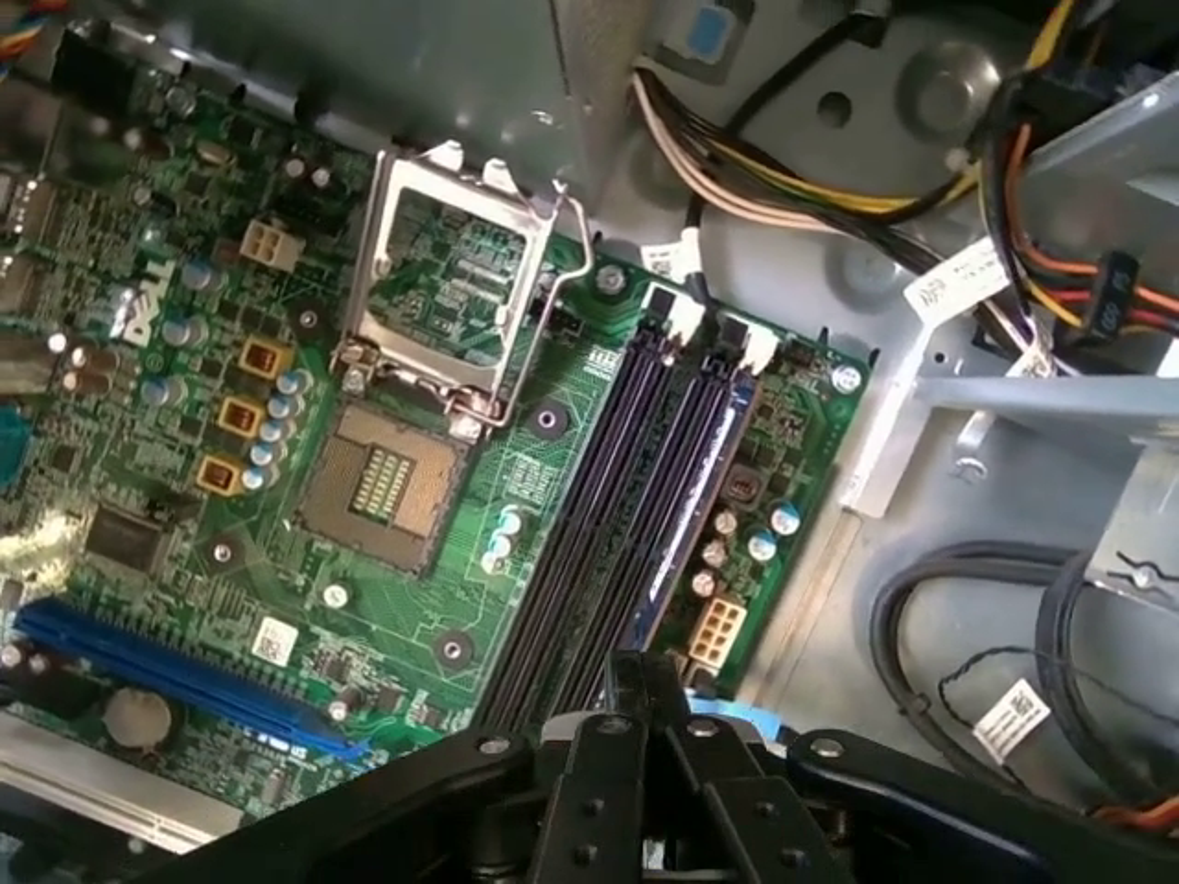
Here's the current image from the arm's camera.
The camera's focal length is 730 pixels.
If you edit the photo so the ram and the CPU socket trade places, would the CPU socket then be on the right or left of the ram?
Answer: right
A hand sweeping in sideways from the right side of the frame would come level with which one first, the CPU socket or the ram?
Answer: the ram
